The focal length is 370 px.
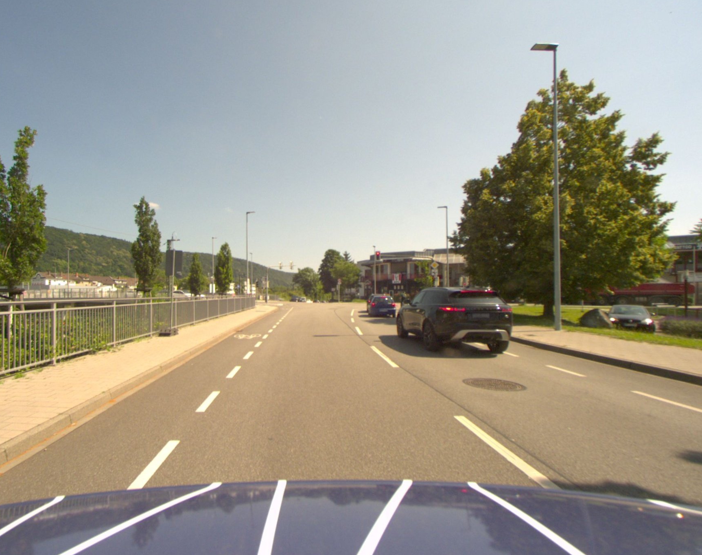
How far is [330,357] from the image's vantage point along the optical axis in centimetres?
953

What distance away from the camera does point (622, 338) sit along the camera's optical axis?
1352 cm

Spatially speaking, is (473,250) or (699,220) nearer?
(473,250)

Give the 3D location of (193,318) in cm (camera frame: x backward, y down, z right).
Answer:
(-1594, 187, -730)

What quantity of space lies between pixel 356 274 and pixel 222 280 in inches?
1837

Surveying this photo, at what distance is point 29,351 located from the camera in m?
6.00

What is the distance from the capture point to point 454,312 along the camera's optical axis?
9.08 metres

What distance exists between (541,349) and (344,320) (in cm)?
1205

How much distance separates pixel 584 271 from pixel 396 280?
157 ft

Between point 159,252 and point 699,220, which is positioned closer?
point 159,252

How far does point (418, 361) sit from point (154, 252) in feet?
36.8

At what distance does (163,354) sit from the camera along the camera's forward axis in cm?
880

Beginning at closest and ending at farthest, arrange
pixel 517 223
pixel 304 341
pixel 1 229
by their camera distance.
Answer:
pixel 1 229 → pixel 304 341 → pixel 517 223

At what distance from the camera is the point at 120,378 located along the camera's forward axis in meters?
6.20

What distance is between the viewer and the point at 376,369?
8.16m

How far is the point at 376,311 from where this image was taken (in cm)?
2340

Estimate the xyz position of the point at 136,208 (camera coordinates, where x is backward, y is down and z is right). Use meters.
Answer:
(-14.04, -2.86, -8.90)

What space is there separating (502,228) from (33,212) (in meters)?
20.3

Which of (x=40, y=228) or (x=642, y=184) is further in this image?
(x=642, y=184)

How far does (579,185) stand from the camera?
18343 millimetres

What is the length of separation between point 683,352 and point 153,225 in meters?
17.0

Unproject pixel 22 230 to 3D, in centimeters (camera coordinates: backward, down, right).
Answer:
(-719, -109, -739)

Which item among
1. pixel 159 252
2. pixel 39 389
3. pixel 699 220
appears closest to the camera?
pixel 39 389
